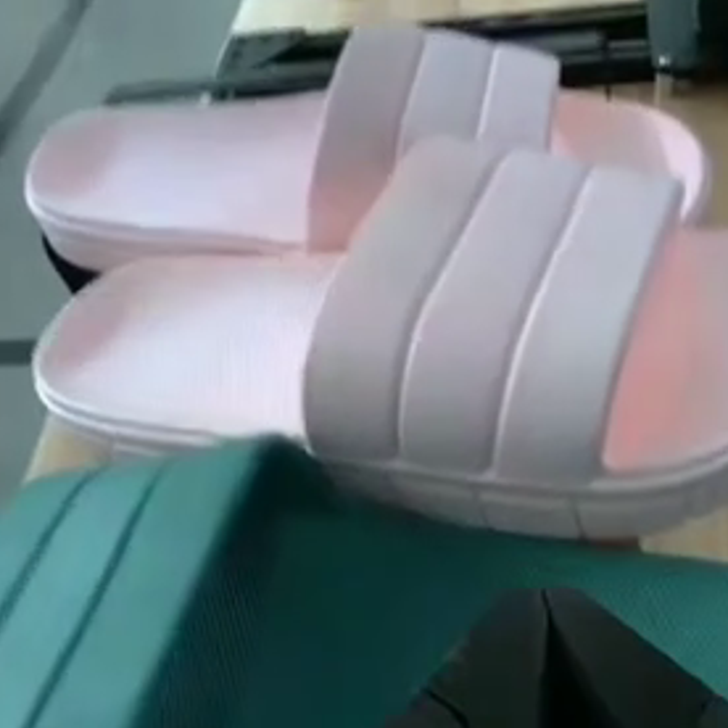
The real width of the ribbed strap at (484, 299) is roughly 8 cm.
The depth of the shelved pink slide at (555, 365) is 20 cm.
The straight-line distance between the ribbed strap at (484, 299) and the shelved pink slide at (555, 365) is 3 cm.
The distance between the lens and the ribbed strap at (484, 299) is 21 cm.
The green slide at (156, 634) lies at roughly 16 cm from the camera.
